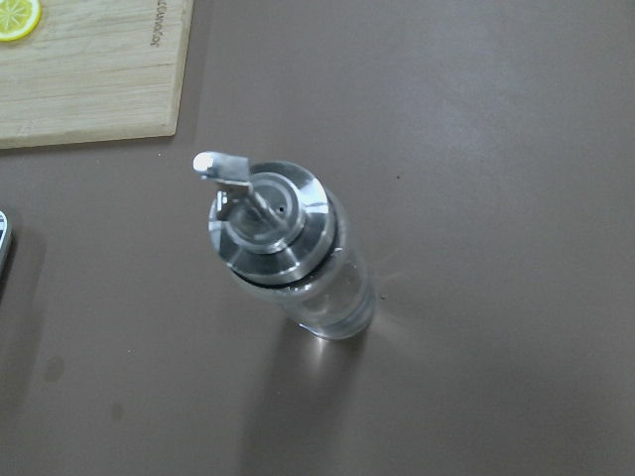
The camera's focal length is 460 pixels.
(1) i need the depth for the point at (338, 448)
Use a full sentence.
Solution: The camera's distance to the point at (338, 448) comes out to 0.302 meters.
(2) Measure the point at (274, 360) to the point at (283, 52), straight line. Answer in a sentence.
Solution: The Euclidean distance from the point at (274, 360) to the point at (283, 52) measures 0.269 meters.
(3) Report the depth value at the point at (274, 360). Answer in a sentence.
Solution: Seen from the camera, the point at (274, 360) lies at a depth of 0.328 meters.
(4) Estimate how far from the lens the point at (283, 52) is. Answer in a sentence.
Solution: As far as I can tell, the point at (283, 52) is 0.414 meters from the camera.
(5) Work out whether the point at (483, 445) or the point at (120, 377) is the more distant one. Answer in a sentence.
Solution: Out of the point at (483, 445) and the point at (120, 377), the one further from the camera is the point at (120, 377).
